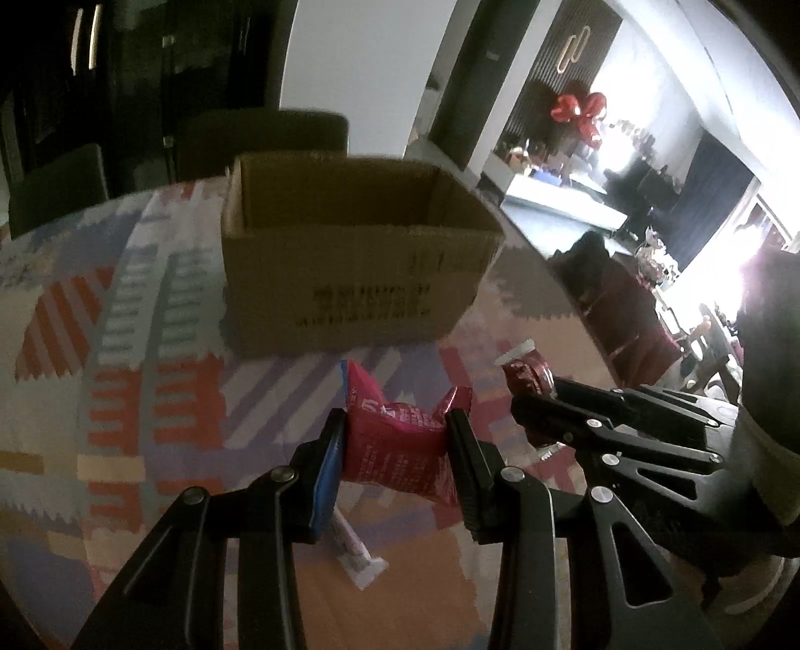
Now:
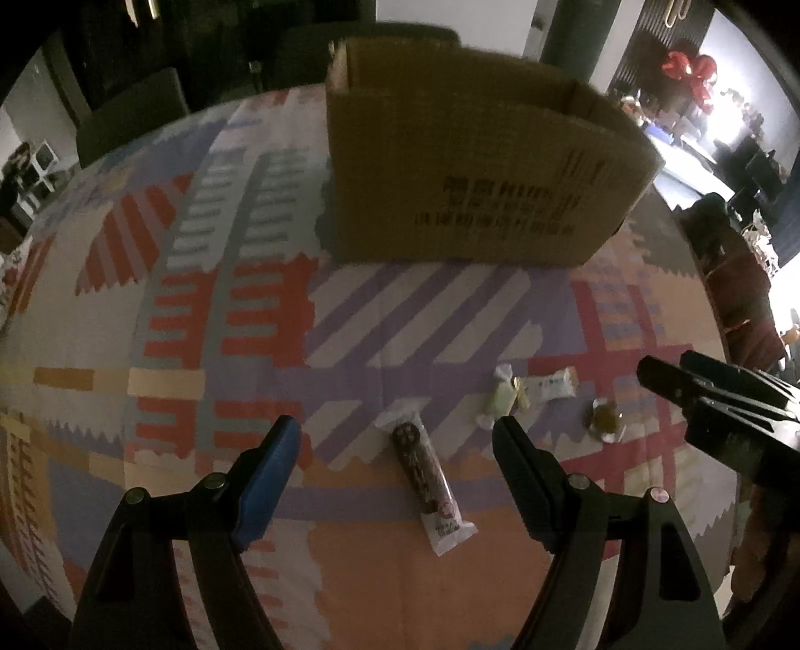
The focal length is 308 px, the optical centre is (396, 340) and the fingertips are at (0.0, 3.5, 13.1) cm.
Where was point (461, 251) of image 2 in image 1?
[337, 342]
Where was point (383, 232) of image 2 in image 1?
[271, 335]
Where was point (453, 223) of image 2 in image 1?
[327, 322]
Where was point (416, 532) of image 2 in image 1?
[334, 570]
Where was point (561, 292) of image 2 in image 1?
[430, 361]
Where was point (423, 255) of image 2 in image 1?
[307, 349]
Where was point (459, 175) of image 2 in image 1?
[325, 287]
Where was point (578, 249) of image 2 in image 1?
[440, 323]
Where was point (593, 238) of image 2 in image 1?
[451, 312]
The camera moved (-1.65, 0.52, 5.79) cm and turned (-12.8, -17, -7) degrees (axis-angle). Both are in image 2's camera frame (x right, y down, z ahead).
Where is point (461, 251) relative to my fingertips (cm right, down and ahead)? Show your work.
In image 1: (337, 342)
Lens distortion: too large to triangulate
Depth by eye ≈ 24.0 cm
Right of the camera ≈ 5.3 cm
Down from the camera ≈ -7.2 cm
From the fingertips = (right, down, depth) − fingertips = (5.3, -7.2, 24.0) − (0.0, 3.5, 13.1) = (5.3, -10.7, 10.9) cm
Between the fingers? no
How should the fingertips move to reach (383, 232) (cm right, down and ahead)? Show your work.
In image 1: (271, 335)
Lens distortion: too large to triangulate
Depth by eye ≈ 21.4 cm
Right of the camera ≈ -1.0 cm
Down from the camera ≈ -7.8 cm
From the fingertips = (right, down, depth) − fingertips = (-1.0, -7.8, 21.4) − (0.0, 3.5, 13.1) = (-1.0, -11.3, 8.3) cm
Between the fingers? no
